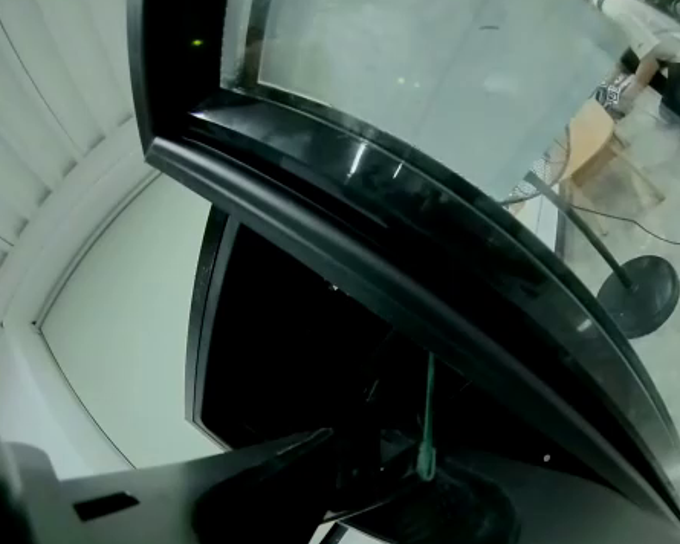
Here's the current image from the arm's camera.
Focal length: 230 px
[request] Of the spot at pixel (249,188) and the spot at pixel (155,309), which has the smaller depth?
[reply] the spot at pixel (249,188)
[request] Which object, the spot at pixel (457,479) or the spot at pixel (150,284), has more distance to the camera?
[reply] the spot at pixel (150,284)
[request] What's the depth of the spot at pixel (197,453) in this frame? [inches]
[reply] roughly 28.5 in
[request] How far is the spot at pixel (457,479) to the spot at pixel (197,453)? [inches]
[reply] roughly 45.7 in
